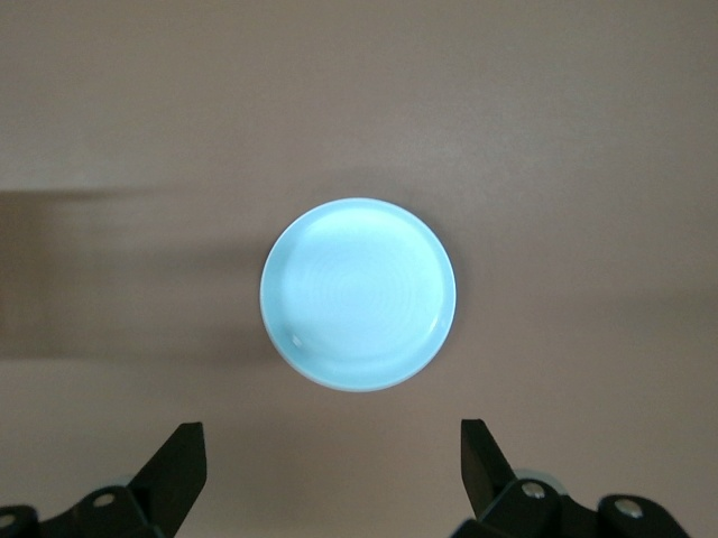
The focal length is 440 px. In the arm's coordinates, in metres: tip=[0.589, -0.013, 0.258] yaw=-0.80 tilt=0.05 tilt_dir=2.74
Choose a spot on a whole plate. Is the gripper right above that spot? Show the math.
Whole plate: pixel (357, 291)
Where the gripper would land: (361, 295)
Gap right in the picture ≈ -0.003 m
Gap up in the picture ≈ 0.004 m
Picture right, in the arm's axes = (cos(yaw), sin(yaw)) = (cos(-0.80), sin(-0.80)) = (0.697, -0.717)
Picture up, in the arm's axes = (-sin(yaw), cos(yaw)) = (0.717, 0.697)
Move = gap right × picture right + gap up × picture up = -0.003 × (0.697, -0.717) + 0.004 × (0.717, 0.697) = (0.001, 0.005) m
Target = tip + move = (0.589, -0.013) + (0.001, 0.005) = (0.590, -0.008) m
Length of the move = √(0.001² + 0.005²) = 0.005 m
Lined up (within 0.02 m)? 0.005 < 0.02, so yes
